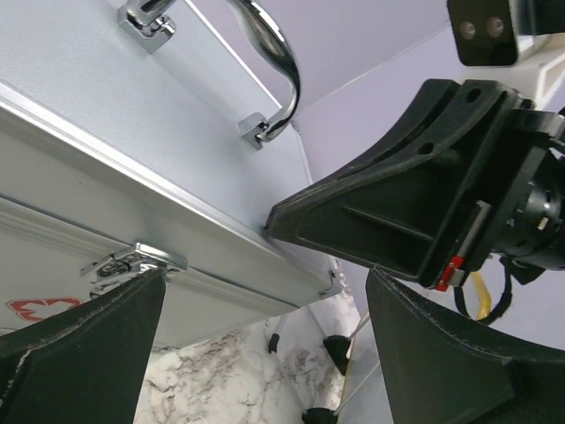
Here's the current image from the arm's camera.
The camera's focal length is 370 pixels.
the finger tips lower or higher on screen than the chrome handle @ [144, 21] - lower
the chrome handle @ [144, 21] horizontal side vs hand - left
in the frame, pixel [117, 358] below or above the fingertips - below
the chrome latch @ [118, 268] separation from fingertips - 68 mm
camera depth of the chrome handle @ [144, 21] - 153 mm
